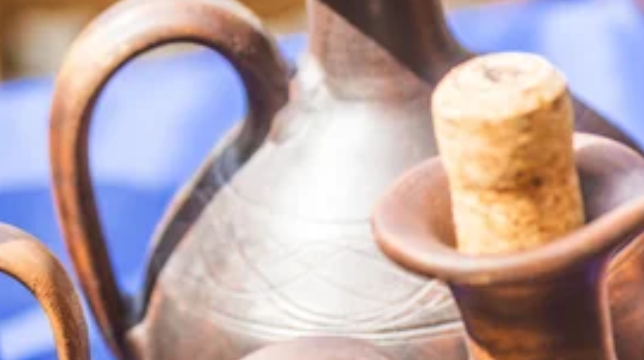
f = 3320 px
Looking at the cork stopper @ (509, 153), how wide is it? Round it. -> Somewhere near 2 centimetres.
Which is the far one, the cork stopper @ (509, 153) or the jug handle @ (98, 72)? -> It's the jug handle.
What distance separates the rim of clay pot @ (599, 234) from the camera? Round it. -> That's 55 centimetres.
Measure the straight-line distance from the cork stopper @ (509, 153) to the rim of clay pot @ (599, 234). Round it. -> It's about 2 centimetres.
